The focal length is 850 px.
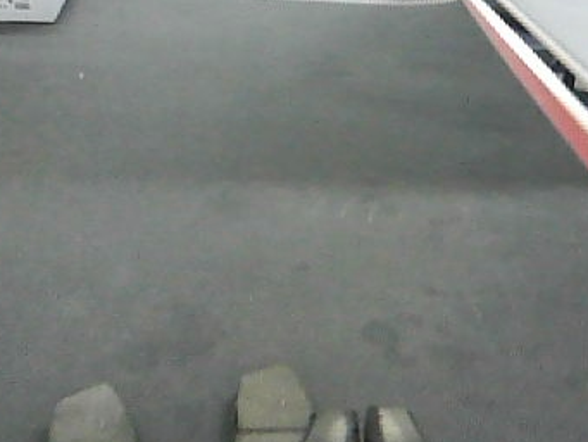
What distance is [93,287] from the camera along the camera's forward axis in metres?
0.50

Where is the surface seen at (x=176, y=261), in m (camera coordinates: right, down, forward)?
(-0.072, 0.025, 0.531)

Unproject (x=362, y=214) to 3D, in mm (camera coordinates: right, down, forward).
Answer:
(49, -4, 603)

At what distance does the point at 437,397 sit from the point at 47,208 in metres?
0.31

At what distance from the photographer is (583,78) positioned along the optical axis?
87.0 cm

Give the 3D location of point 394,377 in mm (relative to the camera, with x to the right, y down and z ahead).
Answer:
(50, 79, 425)

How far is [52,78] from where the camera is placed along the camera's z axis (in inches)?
34.32

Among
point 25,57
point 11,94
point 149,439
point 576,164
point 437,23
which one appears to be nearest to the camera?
point 149,439

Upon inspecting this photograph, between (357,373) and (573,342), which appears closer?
(357,373)

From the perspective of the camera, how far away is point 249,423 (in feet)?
1.21

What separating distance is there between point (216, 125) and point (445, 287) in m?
0.33

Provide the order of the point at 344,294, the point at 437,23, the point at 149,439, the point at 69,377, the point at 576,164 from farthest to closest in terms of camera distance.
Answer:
the point at 437,23, the point at 576,164, the point at 344,294, the point at 69,377, the point at 149,439

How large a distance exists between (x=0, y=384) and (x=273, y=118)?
0.43 meters

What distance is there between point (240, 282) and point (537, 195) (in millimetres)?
259

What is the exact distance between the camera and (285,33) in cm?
110.7

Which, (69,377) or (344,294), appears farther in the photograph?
(344,294)

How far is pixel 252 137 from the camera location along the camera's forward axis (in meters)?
0.74

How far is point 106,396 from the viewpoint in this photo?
1.266 ft

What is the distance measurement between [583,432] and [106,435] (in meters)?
0.22

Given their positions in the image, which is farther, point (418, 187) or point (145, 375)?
point (418, 187)

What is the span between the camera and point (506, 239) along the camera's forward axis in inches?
22.59

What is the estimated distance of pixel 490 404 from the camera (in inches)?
15.98

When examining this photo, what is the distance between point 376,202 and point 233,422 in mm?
270
